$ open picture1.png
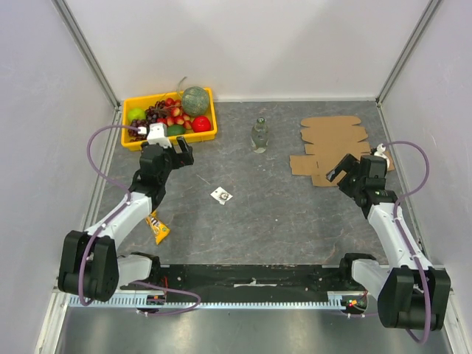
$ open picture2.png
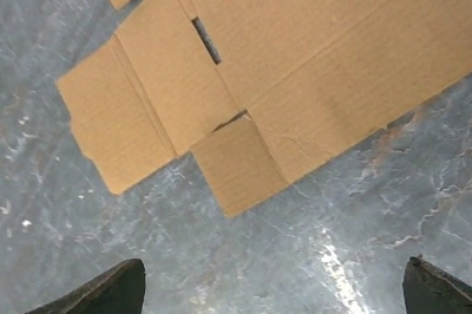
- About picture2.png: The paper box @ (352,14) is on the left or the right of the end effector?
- Right
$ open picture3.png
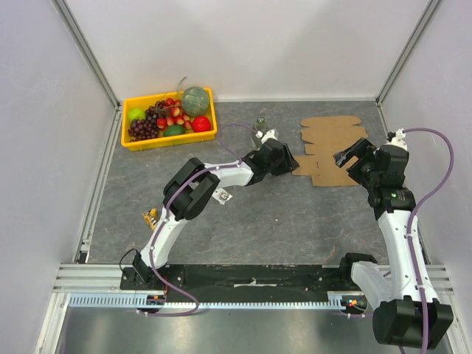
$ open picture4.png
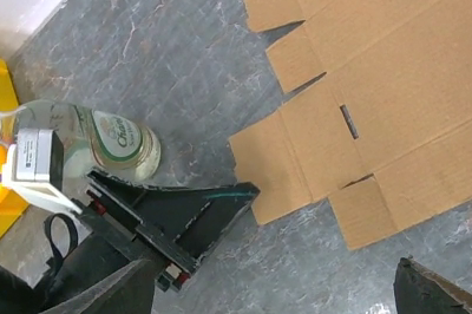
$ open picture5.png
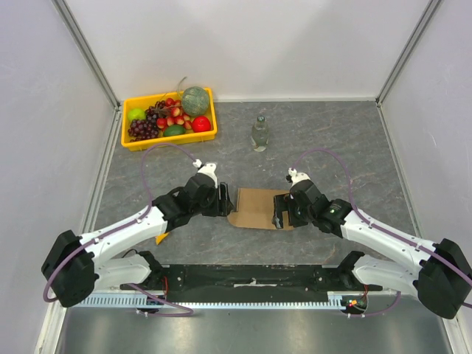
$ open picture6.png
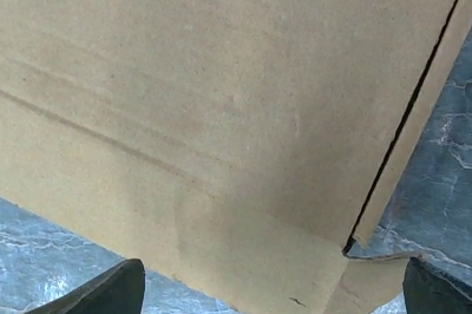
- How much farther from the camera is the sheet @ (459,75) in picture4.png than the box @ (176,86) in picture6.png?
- 17.0 cm
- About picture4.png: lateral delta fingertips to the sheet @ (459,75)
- Right: 12.8 cm
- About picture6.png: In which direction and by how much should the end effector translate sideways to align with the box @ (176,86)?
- Left: 2.9 cm
